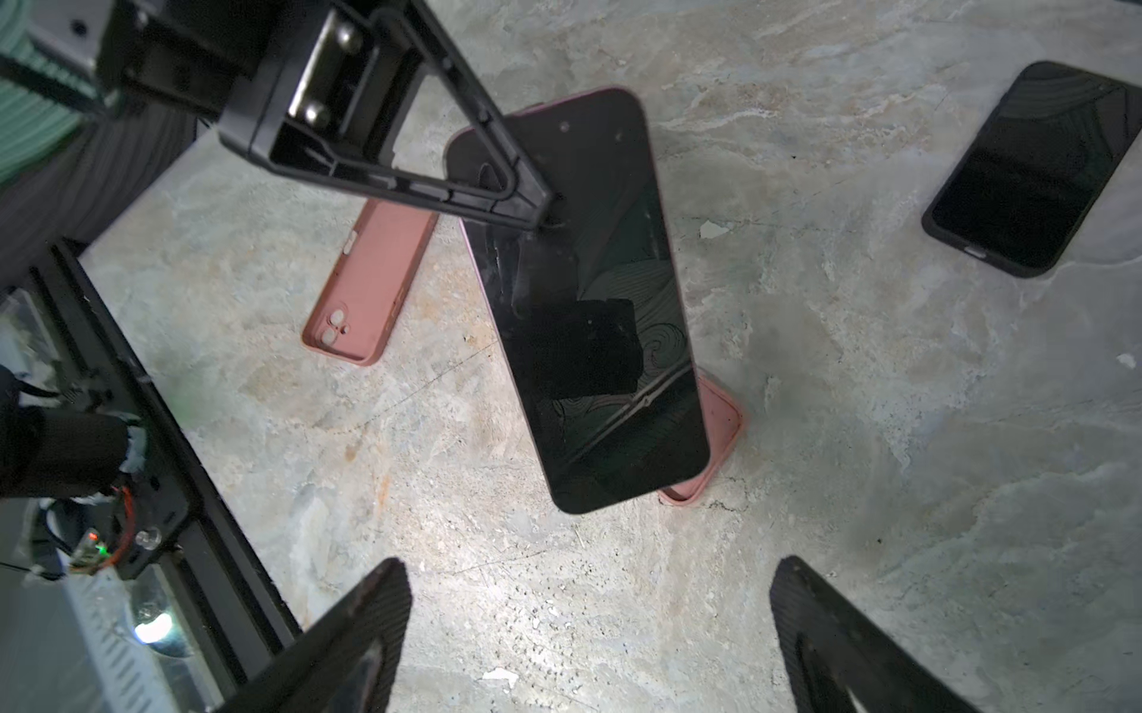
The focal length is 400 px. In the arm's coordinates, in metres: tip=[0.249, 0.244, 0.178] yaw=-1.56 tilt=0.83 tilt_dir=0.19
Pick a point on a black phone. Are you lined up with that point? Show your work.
Black phone: pixel (1038, 167)
Where the gripper would land if lowered vertically: (636, 533)
Gap right in the image ≈ 0.276 m
Gap up in the image ≈ 0.211 m
Image right, in the arm's axes = (cos(yaw), sin(yaw)) = (cos(-1.56), sin(-1.56)) = (0.011, -1.000)
Image up, in the arm's axes = (-sin(yaw), cos(yaw)) = (1.000, 0.011)
Move = gap right · image right + gap up · image up = 0.276 · (0.011, -1.000) + 0.211 · (1.000, 0.011) = (0.214, -0.274) m
Goal = tip + move = (0.249, 0.244) + (0.214, -0.274) = (0.463, -0.030) m
Length of the move = √(0.214² + (-0.274)²) = 0.348 m
Lined up (within 0.02 m)? 0.348 ≥ 0.02, so no
